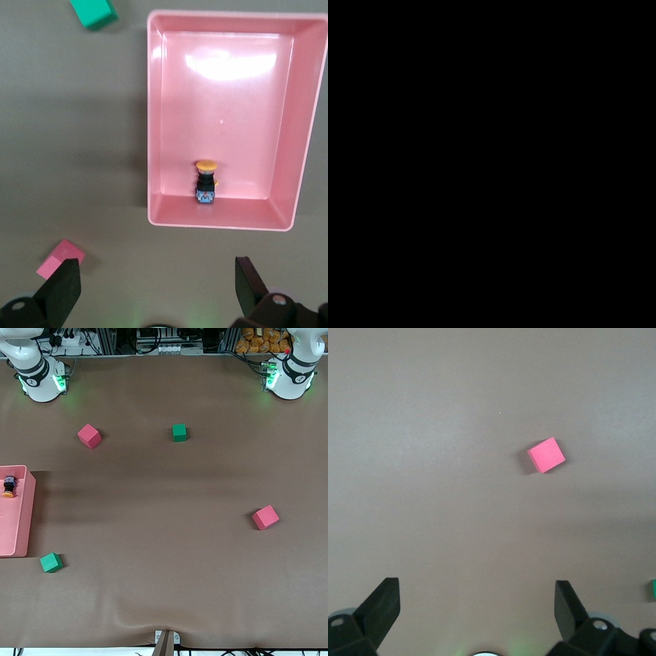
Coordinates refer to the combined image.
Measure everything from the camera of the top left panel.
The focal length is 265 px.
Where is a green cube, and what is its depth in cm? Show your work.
Pixel: (95, 12)
Endpoints: (77, 14), (117, 14)
Apparent size = 117 - 77 = 40 px
Real size ≈ 5.9 cm
Depth = focal length · real size / apparent size = 265 · 5.9 / 40 = 39.1 cm
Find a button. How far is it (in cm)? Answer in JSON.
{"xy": [205, 182], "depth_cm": 49.6}
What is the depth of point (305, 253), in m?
0.56
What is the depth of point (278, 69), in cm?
44.8
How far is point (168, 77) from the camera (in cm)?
46.4
